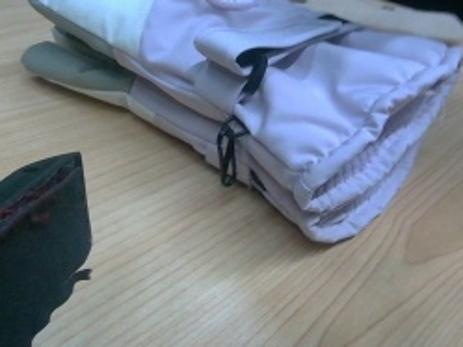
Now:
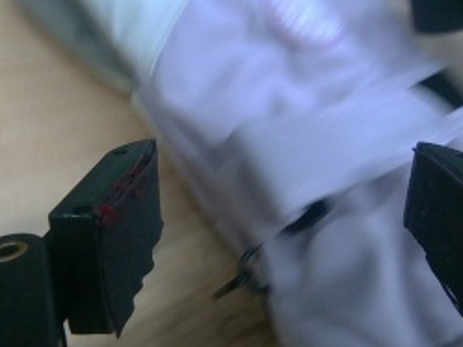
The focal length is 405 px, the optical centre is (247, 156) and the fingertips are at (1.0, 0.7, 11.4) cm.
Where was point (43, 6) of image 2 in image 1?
[53, 67]
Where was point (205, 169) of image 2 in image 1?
[187, 91]
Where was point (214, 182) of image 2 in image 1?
[196, 94]
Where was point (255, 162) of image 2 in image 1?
[210, 42]
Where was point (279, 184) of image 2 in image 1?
[230, 46]
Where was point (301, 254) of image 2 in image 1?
[261, 104]
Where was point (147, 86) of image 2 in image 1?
[137, 56]
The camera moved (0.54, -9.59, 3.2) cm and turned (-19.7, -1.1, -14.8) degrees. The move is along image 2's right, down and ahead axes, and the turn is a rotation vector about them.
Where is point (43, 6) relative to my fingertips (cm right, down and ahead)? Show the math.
Match in image 1: (53, 67)
Lens distortion: small
Corrected for the turn = (53, 67) rotated by (19.7, 1.1, 14.8) degrees = (83, -153)
Disparity in y = -153 - 6 = -159 px
Pixels from centre = -153 - 156 = -309 px
Depth = (focal length × move down - pixels from centre × move ahead) / disparity = (405 × (-9.59) - (-309) × 3.2) / (-159) = (-3883.95 - (-988.8)) / (-159) = -2895.15 / (-159) = 18.2 cm
Right of the camera = (x - centre x) × depth / focal length = (43 - 247) × 18.2 / 405 = -9.2 cm
Down from the camera = (y - centre y) × depth / focal length = (6 - 156) × 18.2 / 405 = -6.7 cm
From the fingertips = (right, down, depth) - fingertips = (-9.2, -6.7, 18.2) - (1.0, 0.7, 11.4) = (-10.2, -7.4, 6.8) cm
Would the fingertips close on that exact spot? no
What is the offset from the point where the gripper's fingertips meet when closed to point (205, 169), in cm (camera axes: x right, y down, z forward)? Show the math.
Match in image 1: (187, 91)
Lens distortion: small
Corrected for the turn = (187, 91) rotated by (19.7, 1.1, 14.8) degrees = (228, -80)
Disparity in y = -80 - 169 = -249 px
Pixels from centre = -80 - 156 = -236 px
Depth = (focal length × move down - pixels from centre × move ahead) / disparity = (405 × (-9.59) - (-236) × 3.2) / (-249) = (-3883.95 - (-755.2)) / (-249) = -3128.75 / (-249) = 12.6 cm
Right of the camera = (x - centre x) × depth / focal length = (205 - 247) × 12.6 / 405 = -1.3 cm
Down from the camera = (y - centre y) × depth / focal length = (169 - 156) × 12.6 / 405 = 0.4 cm
From the fingertips = (right, down, depth) - fingertips = (-1.3, 0.4, 12.6) - (1.0, 0.7, 11.4) = (-2.3, -0.3, 1.2) cm
Would the fingertips close on that exact spot? maybe
